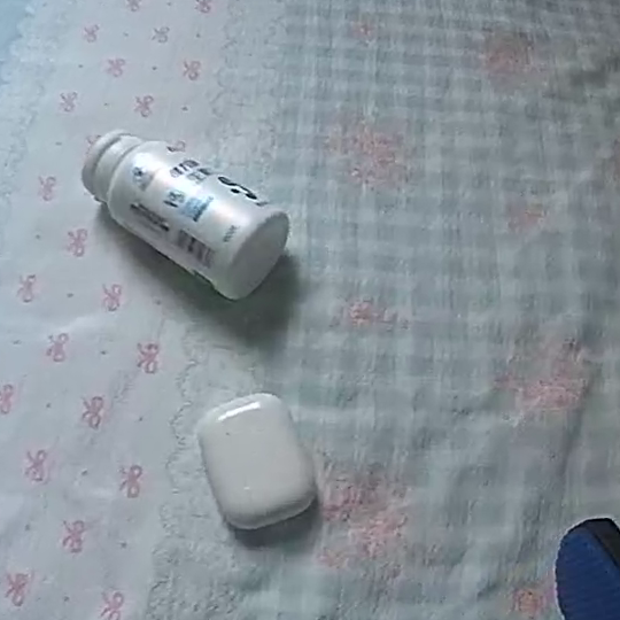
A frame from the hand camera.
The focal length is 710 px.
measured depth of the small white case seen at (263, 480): 29.8 cm
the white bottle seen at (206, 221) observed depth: 31.7 cm
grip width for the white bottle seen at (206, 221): 4.5 cm
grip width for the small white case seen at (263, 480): 4.3 cm
